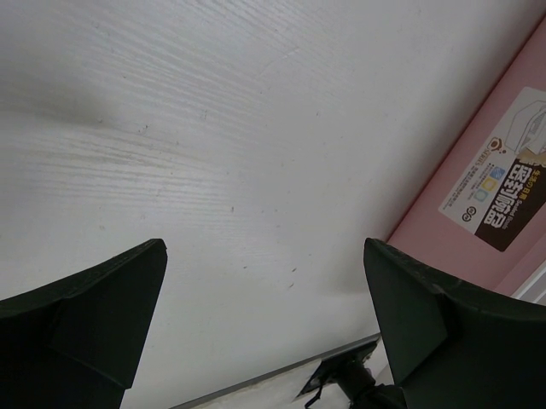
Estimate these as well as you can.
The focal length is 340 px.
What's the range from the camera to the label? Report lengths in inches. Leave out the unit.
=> 13.2
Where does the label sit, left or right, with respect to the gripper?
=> right
